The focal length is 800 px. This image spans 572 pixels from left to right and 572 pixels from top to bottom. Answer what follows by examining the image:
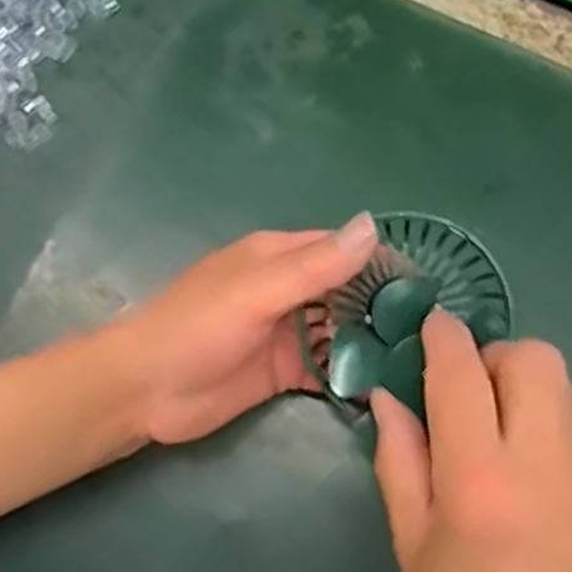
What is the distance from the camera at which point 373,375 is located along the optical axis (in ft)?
1.05

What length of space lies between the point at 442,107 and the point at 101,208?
0.20 metres

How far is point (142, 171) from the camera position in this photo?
1.462ft

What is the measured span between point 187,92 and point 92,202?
0.266ft

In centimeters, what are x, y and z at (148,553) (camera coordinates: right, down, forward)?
(-6.3, 12.2, 38.8)

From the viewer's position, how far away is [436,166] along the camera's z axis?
424 millimetres

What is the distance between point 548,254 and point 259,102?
0.18 metres

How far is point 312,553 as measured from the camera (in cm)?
39.2

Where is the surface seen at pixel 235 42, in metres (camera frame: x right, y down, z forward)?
(-0.029, -0.141, 0.451)

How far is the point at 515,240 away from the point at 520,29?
0.412 ft

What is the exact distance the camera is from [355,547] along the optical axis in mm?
392

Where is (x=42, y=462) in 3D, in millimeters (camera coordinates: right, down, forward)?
(-100, 72, 347)

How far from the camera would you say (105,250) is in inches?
17.16

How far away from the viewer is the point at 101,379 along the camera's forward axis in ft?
1.09

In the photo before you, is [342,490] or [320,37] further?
[320,37]

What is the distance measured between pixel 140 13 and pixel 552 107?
242mm

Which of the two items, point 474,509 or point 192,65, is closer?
point 474,509

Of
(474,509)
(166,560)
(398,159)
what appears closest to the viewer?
(474,509)

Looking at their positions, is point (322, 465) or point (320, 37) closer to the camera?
point (322, 465)

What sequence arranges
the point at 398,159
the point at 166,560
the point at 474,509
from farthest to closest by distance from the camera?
1. the point at 398,159
2. the point at 166,560
3. the point at 474,509

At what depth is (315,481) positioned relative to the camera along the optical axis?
1.314ft

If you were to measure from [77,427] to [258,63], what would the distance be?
0.735 ft

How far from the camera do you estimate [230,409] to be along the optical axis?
0.36 m
